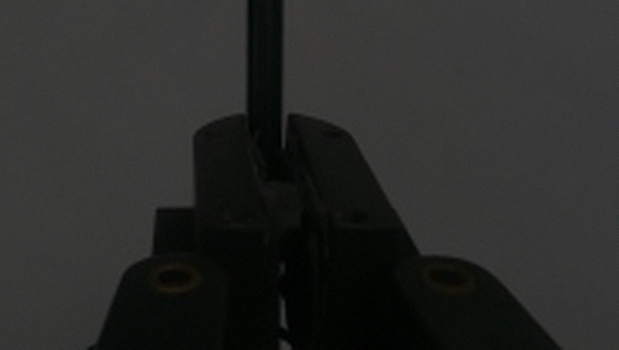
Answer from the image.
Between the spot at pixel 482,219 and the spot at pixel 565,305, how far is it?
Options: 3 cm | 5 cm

3 cm

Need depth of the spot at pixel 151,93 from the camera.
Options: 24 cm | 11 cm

24 cm

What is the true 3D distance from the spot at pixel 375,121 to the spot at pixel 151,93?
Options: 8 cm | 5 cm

8 cm

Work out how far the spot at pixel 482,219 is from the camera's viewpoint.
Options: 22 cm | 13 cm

22 cm

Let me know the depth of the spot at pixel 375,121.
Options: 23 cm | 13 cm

23 cm

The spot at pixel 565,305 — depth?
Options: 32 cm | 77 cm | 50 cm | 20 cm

20 cm

